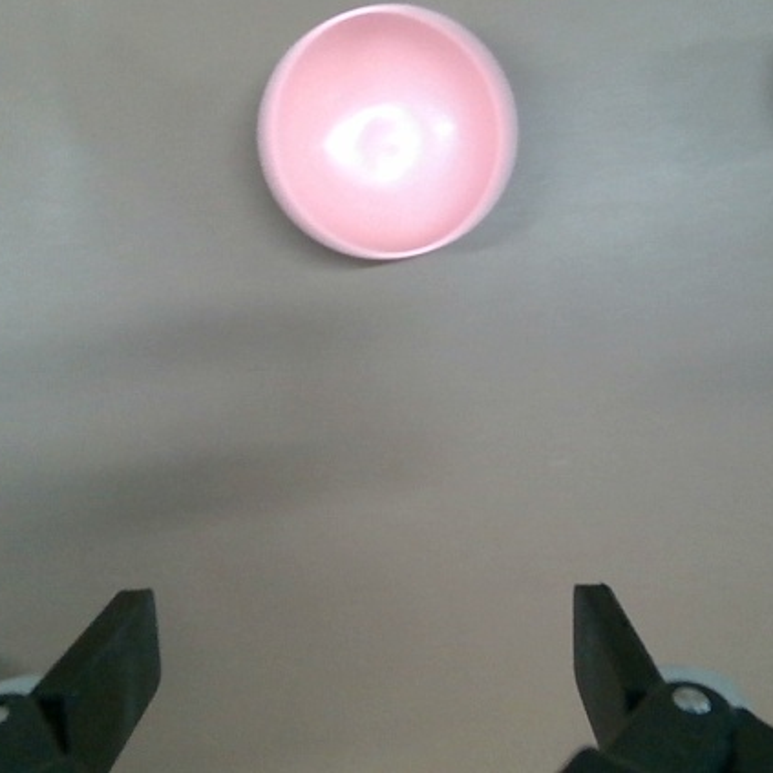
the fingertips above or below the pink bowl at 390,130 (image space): below
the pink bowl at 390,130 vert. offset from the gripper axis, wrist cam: 6.0 inches up
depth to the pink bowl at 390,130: 16.7 inches
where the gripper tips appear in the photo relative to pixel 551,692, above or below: above
